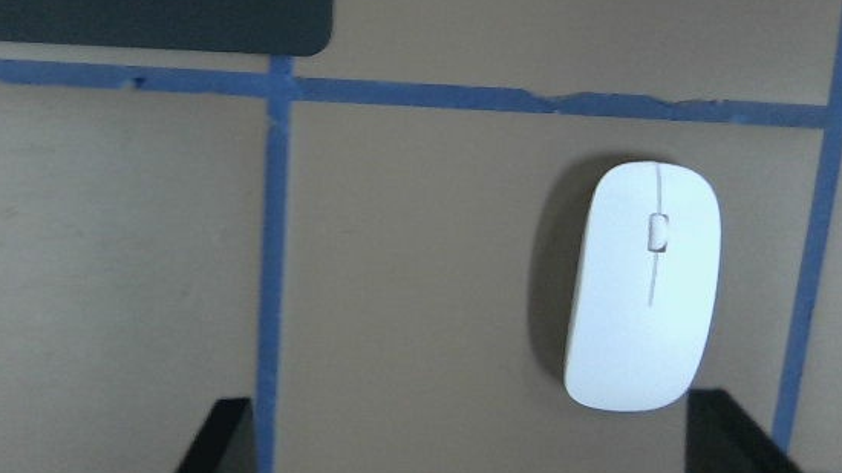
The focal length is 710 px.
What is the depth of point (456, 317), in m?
0.31
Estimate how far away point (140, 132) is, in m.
0.29
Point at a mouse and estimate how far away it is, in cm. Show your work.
Pixel: (649, 250)
Edges: (625, 410), (666, 164)
Size in the image = sqrt((666 - 625)^2 + (410 - 164)^2) = 249 px
True size: about 10.5 cm
Depth = focal length * true size / size in the image = 710 * 10.5 / 249 = 29.9 cm
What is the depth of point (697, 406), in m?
0.14
